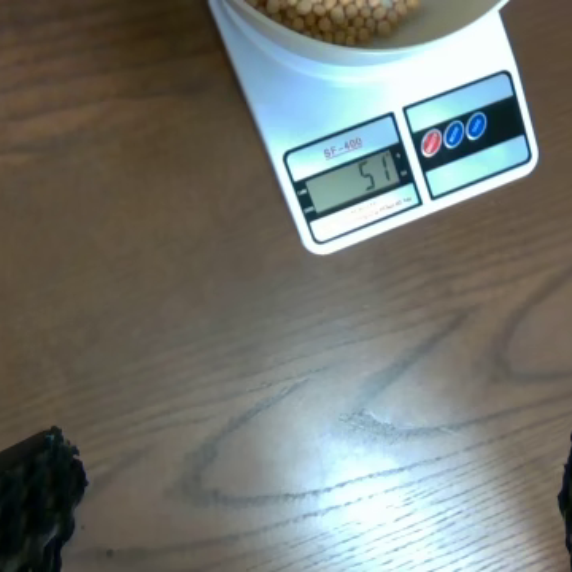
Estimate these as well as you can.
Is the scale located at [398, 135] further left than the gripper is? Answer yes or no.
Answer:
no
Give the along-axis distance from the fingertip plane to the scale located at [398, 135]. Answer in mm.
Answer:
228 mm.
